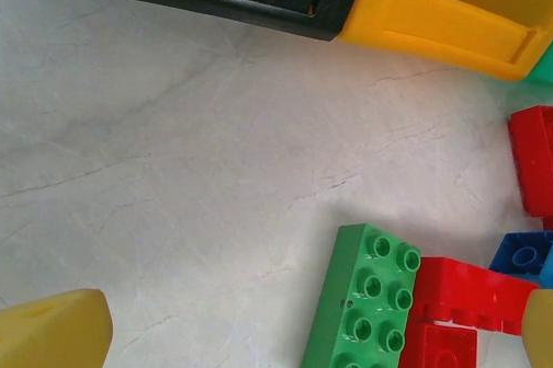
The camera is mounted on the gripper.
Input: If you rotated the image a full 360 degrees, which side of the green eight-stud brick at pixel column 363, row 325 would the red brick at pixel column 467, row 292 be on, right or left?
Output: right
Input: Should someone behind the camera, looking the same way, grab the green eight-stud brick at pixel column 363, row 325 with their right or left hand to avoid reaching across their body?
Output: right
Input: If one arm comes in from the left edge of the photo and another from the right, which arm is farther from the red brick at pixel column 467, row 292, left or right?
Output: left
